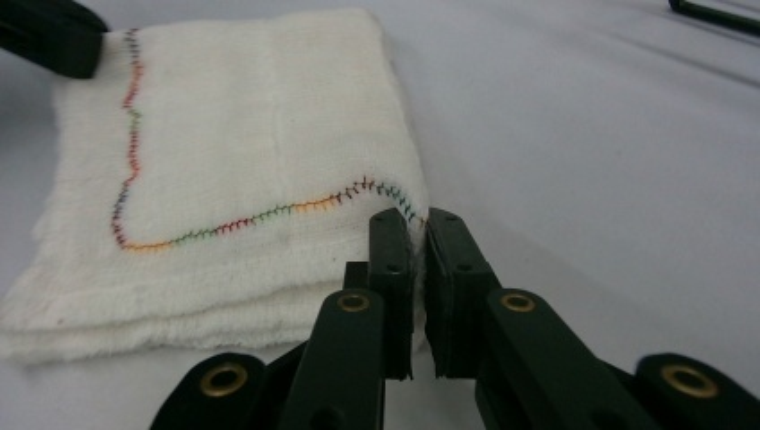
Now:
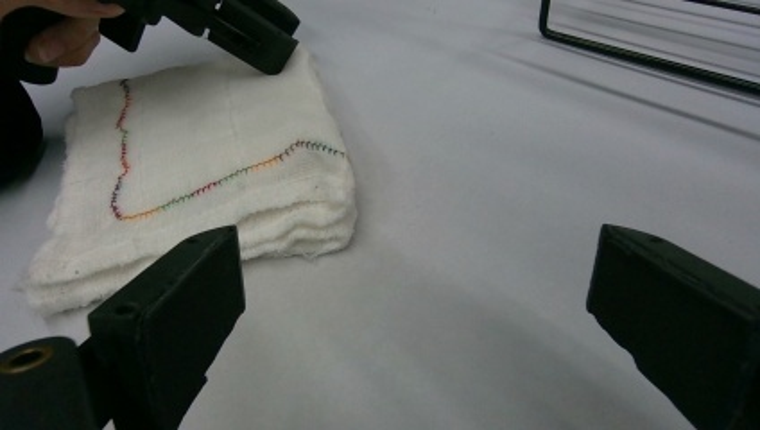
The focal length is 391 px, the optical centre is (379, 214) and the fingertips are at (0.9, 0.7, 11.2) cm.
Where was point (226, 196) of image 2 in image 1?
[261, 245]
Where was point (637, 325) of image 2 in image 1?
out of view
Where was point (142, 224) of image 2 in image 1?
[149, 263]
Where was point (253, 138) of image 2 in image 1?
[301, 160]
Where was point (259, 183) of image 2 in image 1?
[307, 235]
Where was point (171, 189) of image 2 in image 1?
[189, 216]
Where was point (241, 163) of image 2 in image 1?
[282, 197]
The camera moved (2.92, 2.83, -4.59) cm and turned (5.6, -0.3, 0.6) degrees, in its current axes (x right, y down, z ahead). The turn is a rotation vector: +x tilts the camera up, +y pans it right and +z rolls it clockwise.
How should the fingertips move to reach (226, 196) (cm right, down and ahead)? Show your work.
Match in image 1: (261, 245)
Lens distortion: small
With the camera's turn undone = (261, 245) rotated by (-5.6, 0.3, -0.6) degrees = (262, 285)
Shift in y = 285 - 196 = 89 px
Pixels from centre = 285 - 214 = 71 px
Depth = (focal length * move down - pixels from centre * move ahead) / shift = (391 * 2.83 - 71 * (-4.59)) / 89 = (1106.53 - (-325.89)) / 89 = 1432.42 / 89 = 16.1 cm
Right of the camera = (x - centre x) * depth / focal length = (226 - 379) * 16.1 / 391 = -6.3 cm
Down from the camera = (y - centre y) * depth / focal length = (196 - 214) * 16.1 / 391 = -0.7 cm
Offset = (right, down, depth) - fingertips = (-6.3, -0.7, 16.1) - (0.9, 0.7, 11.2) = (-7.2, -1.4, 4.9) cm
Between the fingers? no
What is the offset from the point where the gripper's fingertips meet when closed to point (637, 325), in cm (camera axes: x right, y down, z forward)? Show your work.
Match in image 1: out of view, so can't triangulate
Estimated depth ≈ 8.0 cm
Right of the camera = (x - centre x) * depth / focal length = (637 - 379) * 8.0 / 391 = 5.3 cm
Down from the camera = (y - centre y) * depth / focal length = (325 - 214) * 8.0 / 391 = 2.3 cm
Offset = (right, down, depth) - fingertips = (5.3, 2.3, 8.0) - (0.9, 0.7, 11.2) = (4.4, 1.6, -3.2) cm
Between the fingers? maybe
